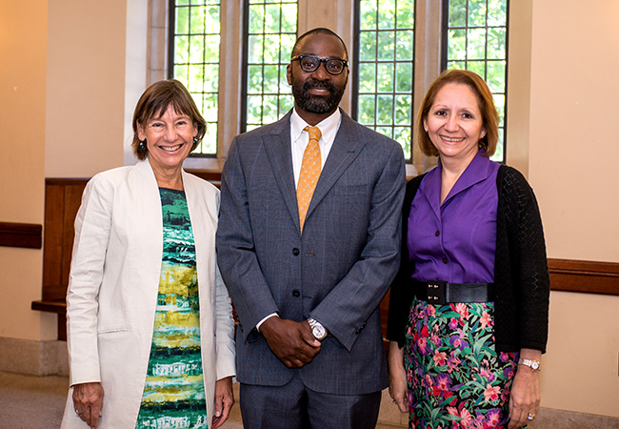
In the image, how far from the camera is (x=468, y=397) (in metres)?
1.79

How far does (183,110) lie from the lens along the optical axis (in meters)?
2.02

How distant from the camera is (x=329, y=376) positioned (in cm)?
186

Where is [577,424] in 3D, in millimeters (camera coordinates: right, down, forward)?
(1577, 1235, 3451)

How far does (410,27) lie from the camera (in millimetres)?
5359

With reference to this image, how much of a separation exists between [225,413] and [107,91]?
3853mm

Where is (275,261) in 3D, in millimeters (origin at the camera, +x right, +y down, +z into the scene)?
(-109, 152, 1897)

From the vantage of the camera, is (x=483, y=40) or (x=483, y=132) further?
(x=483, y=40)

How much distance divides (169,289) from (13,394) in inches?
118

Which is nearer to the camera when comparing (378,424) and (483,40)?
(378,424)

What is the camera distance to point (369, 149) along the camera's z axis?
1.97m

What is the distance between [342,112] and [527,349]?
1.00 metres

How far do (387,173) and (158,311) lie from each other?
0.87m

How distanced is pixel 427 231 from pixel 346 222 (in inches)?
10.6

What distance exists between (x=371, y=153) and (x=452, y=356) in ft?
2.30

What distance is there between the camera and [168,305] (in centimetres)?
189

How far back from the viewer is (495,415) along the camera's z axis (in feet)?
5.82

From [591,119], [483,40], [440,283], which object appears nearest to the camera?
[440,283]

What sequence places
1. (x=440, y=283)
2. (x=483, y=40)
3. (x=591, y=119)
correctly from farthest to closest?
(x=483, y=40) → (x=591, y=119) → (x=440, y=283)

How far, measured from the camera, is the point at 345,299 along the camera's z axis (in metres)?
1.81

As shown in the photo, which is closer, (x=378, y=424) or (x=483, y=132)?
(x=483, y=132)

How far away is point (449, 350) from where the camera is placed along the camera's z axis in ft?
5.97

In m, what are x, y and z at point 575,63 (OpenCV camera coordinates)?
(1.57, -0.89, 3.47)
